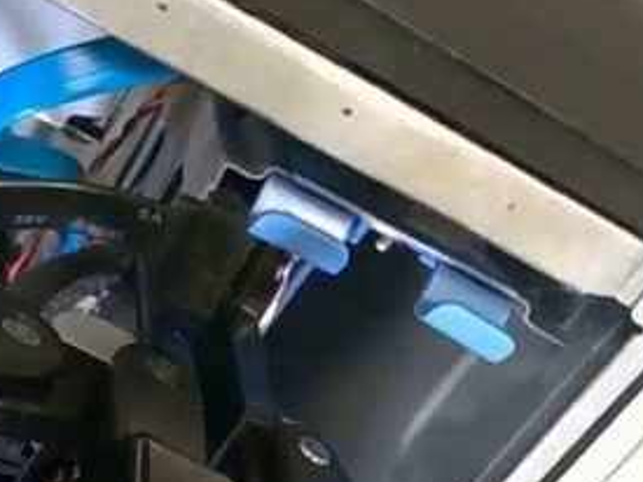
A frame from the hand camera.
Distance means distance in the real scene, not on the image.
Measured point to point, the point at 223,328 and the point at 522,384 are 2 in apart.
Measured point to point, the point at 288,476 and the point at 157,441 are 1 in apart.
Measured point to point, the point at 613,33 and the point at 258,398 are 3 in apart.
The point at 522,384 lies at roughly 7 in from the camera.
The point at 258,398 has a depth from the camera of 5 in.
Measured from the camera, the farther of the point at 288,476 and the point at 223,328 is the point at 223,328.
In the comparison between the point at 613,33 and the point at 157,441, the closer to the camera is the point at 157,441.
